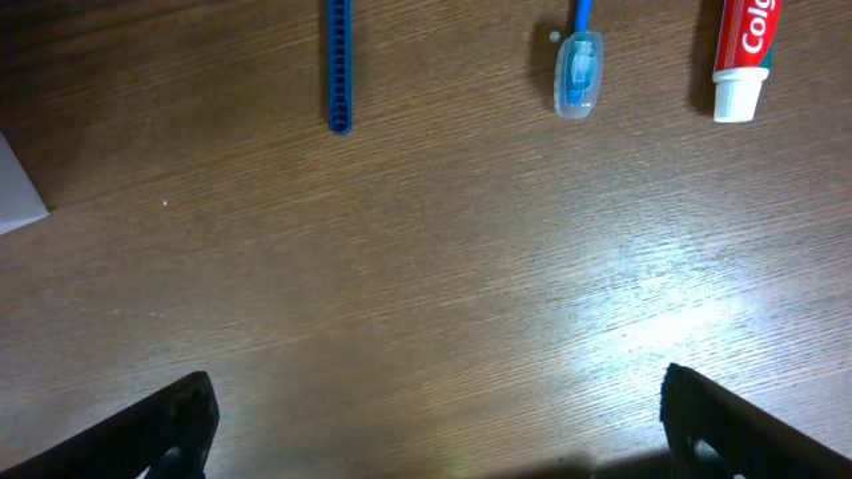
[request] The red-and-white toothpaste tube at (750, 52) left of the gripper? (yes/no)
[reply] no
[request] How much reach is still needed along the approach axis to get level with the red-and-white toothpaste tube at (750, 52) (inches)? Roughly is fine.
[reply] Approx. 6 in.
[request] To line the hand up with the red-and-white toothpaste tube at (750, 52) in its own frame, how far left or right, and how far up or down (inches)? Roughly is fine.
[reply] 6 in to the right / 3 in up.
